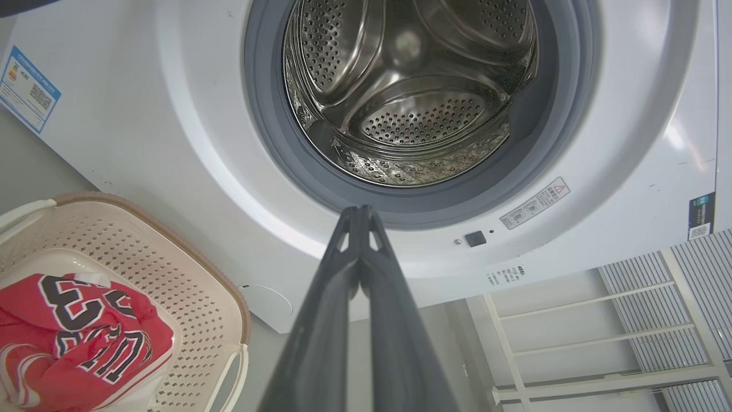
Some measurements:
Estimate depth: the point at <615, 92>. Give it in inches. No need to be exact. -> Roughly 10 in from the viewpoint.
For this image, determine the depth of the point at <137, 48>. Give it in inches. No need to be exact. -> Looks like 11 in.
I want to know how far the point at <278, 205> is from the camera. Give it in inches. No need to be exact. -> Estimated at 16 in.
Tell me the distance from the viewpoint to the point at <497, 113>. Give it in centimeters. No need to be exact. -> It's 64 cm away.
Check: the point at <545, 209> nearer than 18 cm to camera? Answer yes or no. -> no
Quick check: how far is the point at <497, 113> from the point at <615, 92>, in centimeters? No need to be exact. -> It's about 41 cm.
